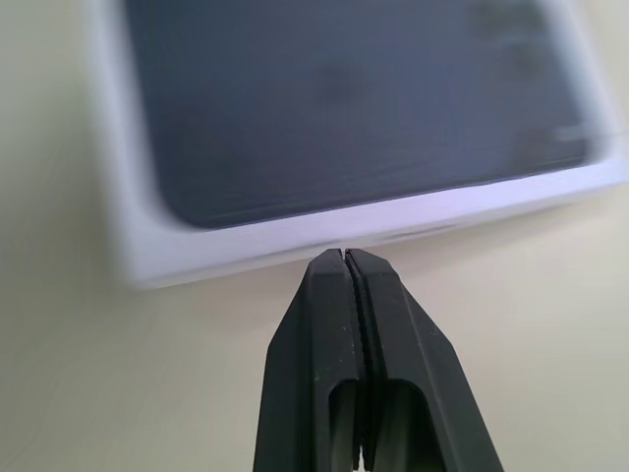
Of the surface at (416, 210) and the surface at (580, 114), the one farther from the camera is the surface at (580, 114).
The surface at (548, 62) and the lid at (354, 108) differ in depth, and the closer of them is the lid at (354, 108).
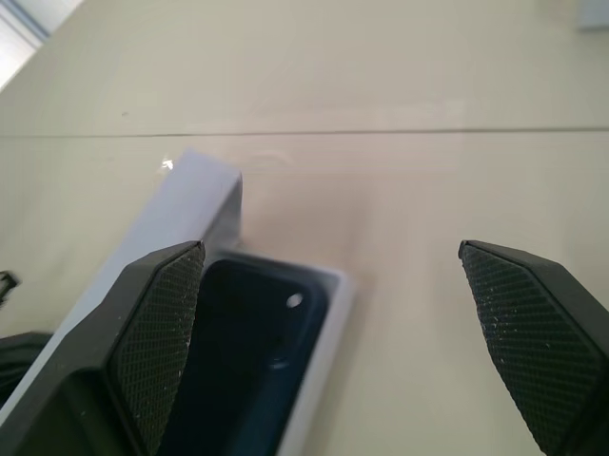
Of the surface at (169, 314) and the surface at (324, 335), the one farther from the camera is the surface at (324, 335).
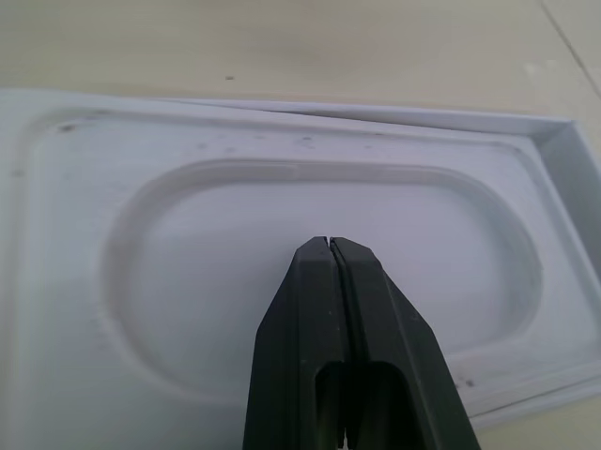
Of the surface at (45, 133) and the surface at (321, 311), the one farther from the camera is the surface at (45, 133).
